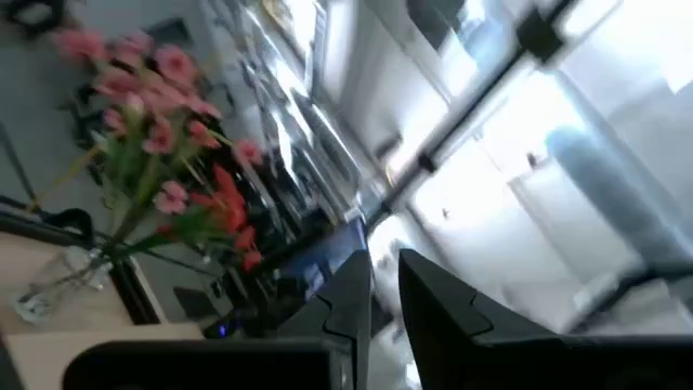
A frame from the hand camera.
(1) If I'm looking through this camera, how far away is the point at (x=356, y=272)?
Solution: 3.4 in
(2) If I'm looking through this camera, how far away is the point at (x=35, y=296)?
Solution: 16.5 in
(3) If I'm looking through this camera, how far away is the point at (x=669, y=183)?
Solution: 69.8 in
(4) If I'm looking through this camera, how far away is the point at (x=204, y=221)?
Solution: 19.3 in
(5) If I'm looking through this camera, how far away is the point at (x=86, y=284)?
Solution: 17.2 in
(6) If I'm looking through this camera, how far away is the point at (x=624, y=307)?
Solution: 86.9 in
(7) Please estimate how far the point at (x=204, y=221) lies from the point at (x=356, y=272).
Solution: 17.9 in
